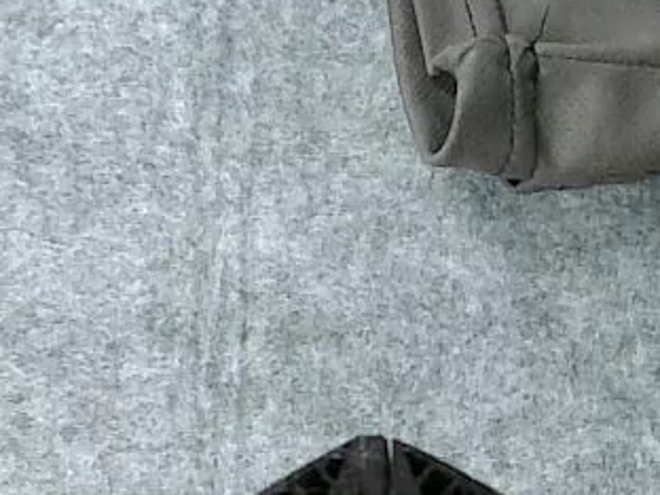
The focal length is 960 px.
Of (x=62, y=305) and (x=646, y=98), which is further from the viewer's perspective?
(x=62, y=305)

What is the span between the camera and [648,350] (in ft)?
0.673

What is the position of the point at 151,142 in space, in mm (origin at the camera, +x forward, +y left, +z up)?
(236, 42, 25)

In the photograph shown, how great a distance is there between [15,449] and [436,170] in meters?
0.122

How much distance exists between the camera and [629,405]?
0.674 feet

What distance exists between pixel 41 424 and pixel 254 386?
0.054 metres

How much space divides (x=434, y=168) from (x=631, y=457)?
0.258ft

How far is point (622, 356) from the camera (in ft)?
0.677

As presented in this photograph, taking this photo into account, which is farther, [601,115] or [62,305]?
[62,305]

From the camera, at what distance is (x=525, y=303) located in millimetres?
212

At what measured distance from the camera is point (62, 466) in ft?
0.777

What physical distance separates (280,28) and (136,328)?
79mm

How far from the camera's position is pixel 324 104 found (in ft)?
0.740

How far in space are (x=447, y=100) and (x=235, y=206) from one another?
56mm

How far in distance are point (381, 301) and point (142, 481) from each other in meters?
0.072

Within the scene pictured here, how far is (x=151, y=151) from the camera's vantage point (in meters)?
0.235

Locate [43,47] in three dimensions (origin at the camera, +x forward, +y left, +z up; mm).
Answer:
(243, 68, 48)

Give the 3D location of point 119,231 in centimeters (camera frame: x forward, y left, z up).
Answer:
(23.6, 5.0, 0.4)

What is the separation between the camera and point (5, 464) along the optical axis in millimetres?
240

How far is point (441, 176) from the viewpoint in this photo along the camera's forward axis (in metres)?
0.218
